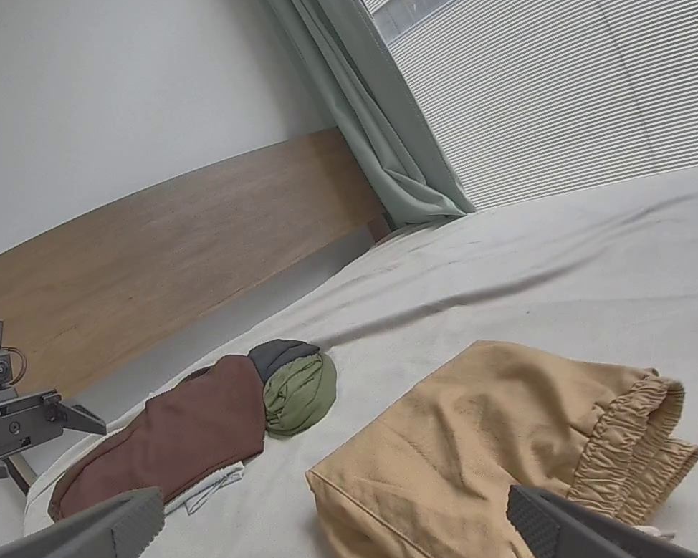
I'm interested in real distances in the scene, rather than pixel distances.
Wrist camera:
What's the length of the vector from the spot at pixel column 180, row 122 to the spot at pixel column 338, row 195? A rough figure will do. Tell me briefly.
Close to 23 in.

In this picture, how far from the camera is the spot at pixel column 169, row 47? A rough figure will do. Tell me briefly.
41 in, roughly.

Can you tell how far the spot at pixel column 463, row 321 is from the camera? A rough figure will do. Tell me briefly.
Depth: 20 in.

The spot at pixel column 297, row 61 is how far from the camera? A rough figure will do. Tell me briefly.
Close to 53 in.

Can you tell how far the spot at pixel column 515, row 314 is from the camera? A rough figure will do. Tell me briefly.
Estimated at 19 in.

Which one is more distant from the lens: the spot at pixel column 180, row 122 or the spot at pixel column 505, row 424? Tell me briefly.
Farther: the spot at pixel column 180, row 122

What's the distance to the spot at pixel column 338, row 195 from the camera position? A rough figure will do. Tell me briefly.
53 in, roughly.

